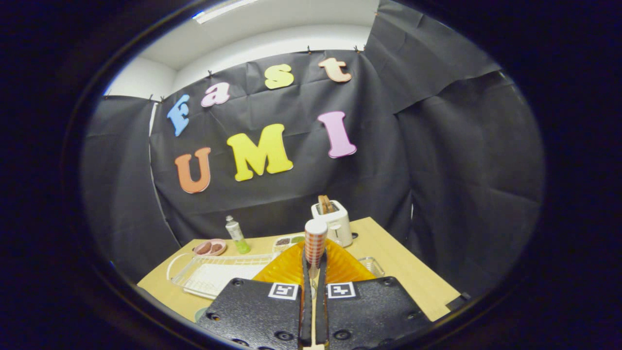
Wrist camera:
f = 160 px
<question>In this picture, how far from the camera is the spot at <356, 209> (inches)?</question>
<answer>roughly 33.8 inches</answer>
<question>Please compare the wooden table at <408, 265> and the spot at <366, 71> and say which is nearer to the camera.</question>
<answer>the wooden table at <408, 265></answer>
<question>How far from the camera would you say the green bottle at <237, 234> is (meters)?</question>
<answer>roughly 0.578 meters</answer>
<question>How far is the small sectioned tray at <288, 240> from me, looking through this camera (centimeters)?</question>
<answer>roughly 64.8 centimeters</answer>
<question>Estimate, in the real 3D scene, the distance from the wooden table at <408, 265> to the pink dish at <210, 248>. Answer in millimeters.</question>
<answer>roughly 891 millimeters</answer>
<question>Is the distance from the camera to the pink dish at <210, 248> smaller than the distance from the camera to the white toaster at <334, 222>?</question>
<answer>no</answer>
